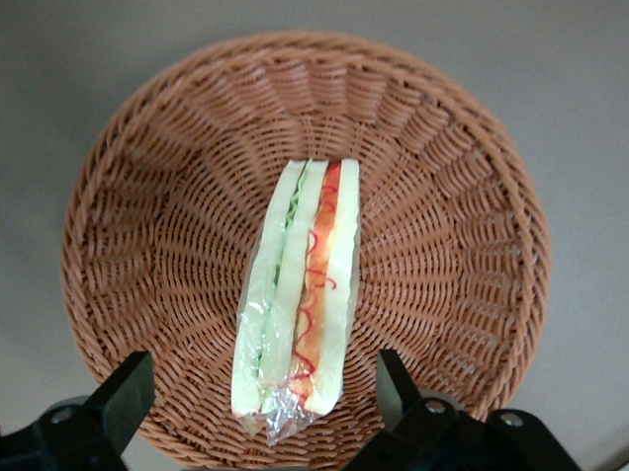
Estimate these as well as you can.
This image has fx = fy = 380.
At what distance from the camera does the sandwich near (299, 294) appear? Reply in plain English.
188 mm or so.
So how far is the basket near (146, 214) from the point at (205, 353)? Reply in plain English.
It comes to 114 mm.
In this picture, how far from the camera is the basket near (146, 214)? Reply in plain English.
Roughly 265 mm from the viewpoint.
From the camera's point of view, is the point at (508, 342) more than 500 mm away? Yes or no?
No.
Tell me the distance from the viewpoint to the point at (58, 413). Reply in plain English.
I'd say 106 mm.
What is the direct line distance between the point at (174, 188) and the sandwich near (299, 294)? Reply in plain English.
Somewhere around 134 mm.
